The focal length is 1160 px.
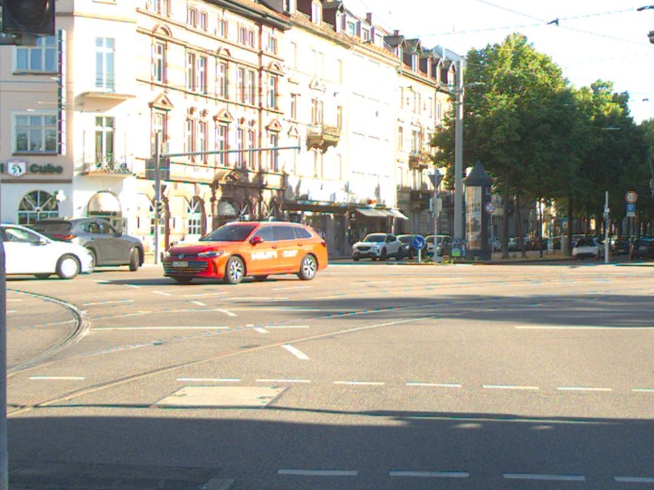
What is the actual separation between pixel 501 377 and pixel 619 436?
2.95m

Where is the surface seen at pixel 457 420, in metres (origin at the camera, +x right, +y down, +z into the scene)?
(1.00, 1.29, 8.86)

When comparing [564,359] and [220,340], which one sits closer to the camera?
[564,359]

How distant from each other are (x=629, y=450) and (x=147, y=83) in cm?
5586

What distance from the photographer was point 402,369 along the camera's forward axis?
38.7 ft

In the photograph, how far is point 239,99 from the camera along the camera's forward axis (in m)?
71.8

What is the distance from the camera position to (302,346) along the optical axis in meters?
13.8

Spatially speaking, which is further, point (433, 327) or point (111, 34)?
point (111, 34)

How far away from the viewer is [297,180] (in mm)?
79063

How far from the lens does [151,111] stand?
2440 inches

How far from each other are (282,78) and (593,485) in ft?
235

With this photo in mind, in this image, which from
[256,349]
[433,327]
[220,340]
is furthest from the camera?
[433,327]

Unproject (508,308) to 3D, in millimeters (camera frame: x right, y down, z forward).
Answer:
(3146, 1055, 19952)

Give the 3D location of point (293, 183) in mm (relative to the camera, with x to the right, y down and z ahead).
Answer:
(-2200, -3924, 78300)

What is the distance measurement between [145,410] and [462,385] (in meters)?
3.05

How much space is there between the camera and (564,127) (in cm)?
6849

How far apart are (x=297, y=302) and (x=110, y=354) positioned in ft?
27.1

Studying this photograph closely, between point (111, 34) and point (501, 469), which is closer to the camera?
point (501, 469)

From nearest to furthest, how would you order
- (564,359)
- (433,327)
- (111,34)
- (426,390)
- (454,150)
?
(426,390) < (564,359) < (433,327) < (111,34) < (454,150)

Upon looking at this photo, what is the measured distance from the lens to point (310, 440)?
808 cm

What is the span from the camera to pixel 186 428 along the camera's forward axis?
27.1 ft

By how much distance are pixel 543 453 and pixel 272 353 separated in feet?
19.2

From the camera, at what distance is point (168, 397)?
9.87m
